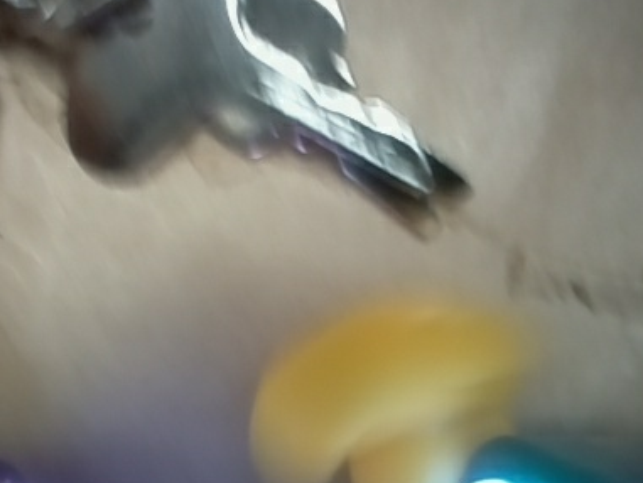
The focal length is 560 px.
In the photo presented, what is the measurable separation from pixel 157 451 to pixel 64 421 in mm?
14

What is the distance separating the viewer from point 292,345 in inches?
3.03

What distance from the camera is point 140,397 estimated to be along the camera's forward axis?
0.247 feet

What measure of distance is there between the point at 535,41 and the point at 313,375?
0.054 meters

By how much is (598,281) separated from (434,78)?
35mm

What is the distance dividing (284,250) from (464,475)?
0.128 feet

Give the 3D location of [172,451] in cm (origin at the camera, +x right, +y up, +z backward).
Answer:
(-2.1, -3.0, -7.5)

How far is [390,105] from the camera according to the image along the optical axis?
0.258 feet

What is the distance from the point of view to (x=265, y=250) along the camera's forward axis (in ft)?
0.254

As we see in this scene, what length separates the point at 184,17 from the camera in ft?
0.234

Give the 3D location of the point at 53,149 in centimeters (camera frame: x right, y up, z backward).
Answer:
(-3.8, 1.3, -7.5)

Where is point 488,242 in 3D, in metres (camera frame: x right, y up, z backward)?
(0.022, 0.000, -0.079)

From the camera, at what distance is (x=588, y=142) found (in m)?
0.080

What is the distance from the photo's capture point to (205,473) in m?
0.075

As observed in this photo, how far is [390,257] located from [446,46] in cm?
2.9

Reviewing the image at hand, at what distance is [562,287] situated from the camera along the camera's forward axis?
7.9cm

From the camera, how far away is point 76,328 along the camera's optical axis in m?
0.075

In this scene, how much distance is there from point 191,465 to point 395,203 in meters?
0.046
